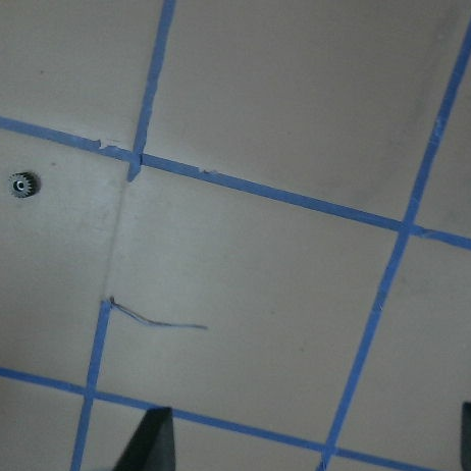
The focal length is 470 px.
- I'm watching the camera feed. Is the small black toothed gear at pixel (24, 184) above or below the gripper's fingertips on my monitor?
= above
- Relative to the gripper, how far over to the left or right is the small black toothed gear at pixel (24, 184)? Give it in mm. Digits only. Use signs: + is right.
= -235
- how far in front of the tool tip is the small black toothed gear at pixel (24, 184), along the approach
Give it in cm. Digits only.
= 26.4
